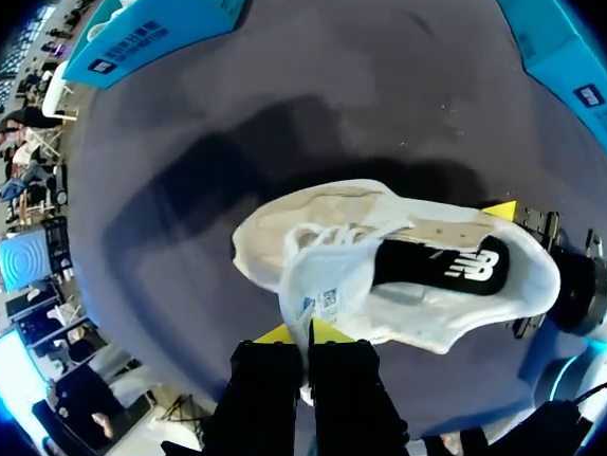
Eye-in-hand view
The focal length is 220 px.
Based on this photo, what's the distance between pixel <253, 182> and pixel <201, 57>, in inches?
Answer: 8.3in
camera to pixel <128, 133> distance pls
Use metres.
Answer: 0.267m
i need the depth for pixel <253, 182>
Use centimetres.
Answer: 23.2cm
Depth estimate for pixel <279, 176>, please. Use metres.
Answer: 0.224m
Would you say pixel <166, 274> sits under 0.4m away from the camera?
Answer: yep
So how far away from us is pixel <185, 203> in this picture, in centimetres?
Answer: 25.5cm
